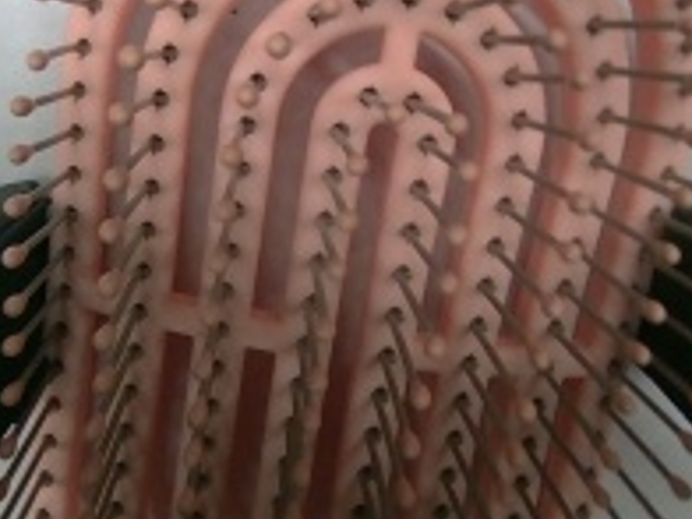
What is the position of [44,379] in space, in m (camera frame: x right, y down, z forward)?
(-0.032, 0.013, 0.081)

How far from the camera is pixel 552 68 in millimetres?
75

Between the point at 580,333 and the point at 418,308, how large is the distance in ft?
0.059

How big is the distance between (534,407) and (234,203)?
0.039 metres

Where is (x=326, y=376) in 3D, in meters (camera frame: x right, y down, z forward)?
(-0.002, 0.012, 0.082)

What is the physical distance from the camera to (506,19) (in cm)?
7.2

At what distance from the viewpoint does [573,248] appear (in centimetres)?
7.9

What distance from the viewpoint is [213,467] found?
84 mm

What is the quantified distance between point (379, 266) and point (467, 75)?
21mm

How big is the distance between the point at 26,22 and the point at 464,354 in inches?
2.53

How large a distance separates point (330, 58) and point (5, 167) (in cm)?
4.7

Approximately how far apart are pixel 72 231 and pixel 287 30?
0.098 feet

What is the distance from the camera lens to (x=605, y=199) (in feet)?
0.259

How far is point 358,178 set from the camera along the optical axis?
76mm

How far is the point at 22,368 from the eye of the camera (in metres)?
0.077

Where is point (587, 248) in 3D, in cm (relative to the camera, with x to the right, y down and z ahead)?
(2.4, -0.1, 8.1)

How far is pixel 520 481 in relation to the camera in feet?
0.289

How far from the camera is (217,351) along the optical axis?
79 millimetres
